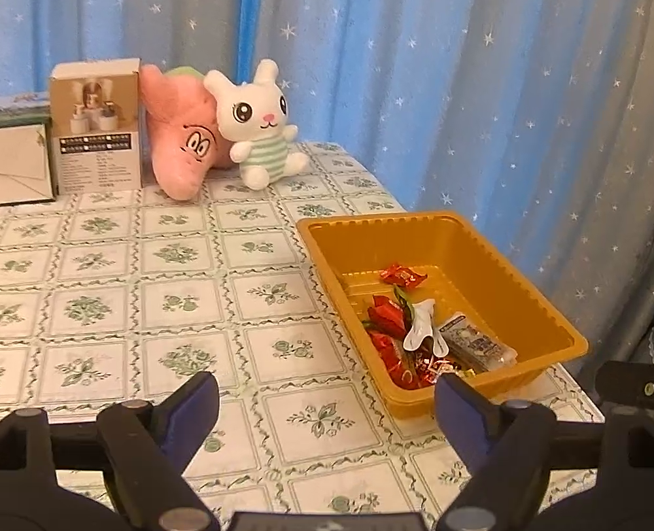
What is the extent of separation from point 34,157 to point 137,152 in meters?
0.155

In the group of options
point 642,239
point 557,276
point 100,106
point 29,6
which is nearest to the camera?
point 100,106

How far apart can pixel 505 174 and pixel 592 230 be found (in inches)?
11.95

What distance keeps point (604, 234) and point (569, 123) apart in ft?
1.015

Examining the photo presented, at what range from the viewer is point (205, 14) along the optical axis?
0.750 metres

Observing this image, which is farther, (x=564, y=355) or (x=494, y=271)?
(x=494, y=271)

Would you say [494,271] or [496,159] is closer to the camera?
[494,271]

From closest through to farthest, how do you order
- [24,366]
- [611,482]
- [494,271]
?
[611,482]
[24,366]
[494,271]

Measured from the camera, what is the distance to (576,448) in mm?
84

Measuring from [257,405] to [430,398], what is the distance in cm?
14.5

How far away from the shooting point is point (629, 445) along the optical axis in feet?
0.255

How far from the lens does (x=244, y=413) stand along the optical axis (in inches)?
15.24

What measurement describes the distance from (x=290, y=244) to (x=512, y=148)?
65.9 cm

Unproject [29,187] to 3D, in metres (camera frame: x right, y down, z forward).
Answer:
(-0.428, -0.112, 0.604)

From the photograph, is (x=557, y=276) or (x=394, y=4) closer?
(x=394, y=4)

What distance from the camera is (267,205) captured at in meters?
0.687

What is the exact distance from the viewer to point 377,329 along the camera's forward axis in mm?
476

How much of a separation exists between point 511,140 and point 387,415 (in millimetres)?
801

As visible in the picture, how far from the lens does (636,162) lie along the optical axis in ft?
3.261

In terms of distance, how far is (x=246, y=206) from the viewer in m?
0.679

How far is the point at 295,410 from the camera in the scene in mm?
396

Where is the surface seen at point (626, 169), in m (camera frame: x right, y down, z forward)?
(0.729, -0.233, 1.013)

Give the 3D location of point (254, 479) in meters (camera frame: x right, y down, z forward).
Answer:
(-0.053, 0.158, 0.335)
